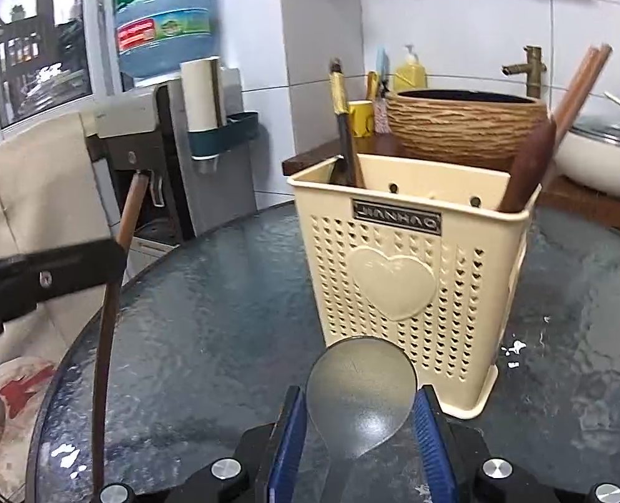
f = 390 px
How far would I have to move to get from the black chopstick at (343, 131) to the spot at pixel (172, 53) in a straight line, in m? Format: JSON
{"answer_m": 0.798}
Looking at this photo, what's the depth of the black chopstick at (343, 131), in m? Format: JSON
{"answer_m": 0.269}
Which would the camera see as farther away: the cream perforated utensil holder at (415, 293) or the grey metal spoon at (362, 374)? Format: JSON
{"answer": "cream perforated utensil holder"}
is the spot at pixel (172, 53) further away than 0.42 m from cam
Format: JSON
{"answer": true}
Depth to the spot at pixel (418, 82), please. (Unit: m) Format: JSON
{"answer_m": 1.051}
